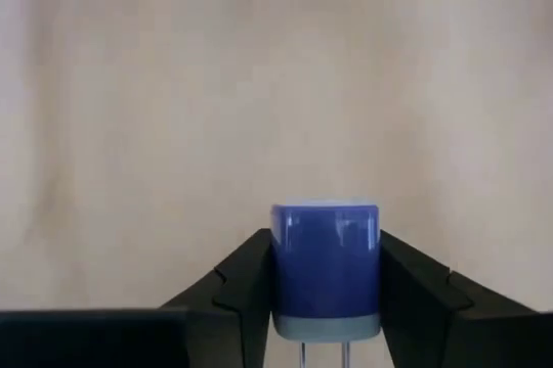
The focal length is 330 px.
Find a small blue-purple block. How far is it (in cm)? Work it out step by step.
Location: (325, 261)
Edges: (326, 204), (326, 342)
Apparent span = 342 - 204 = 138 px
Real span: about 3.5 cm
Distance = focal length * real span / apparent span = 330 * 3.5 / 138 = 8.4 cm
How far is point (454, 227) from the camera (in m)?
0.165
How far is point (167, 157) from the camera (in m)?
0.153
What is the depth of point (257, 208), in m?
0.154
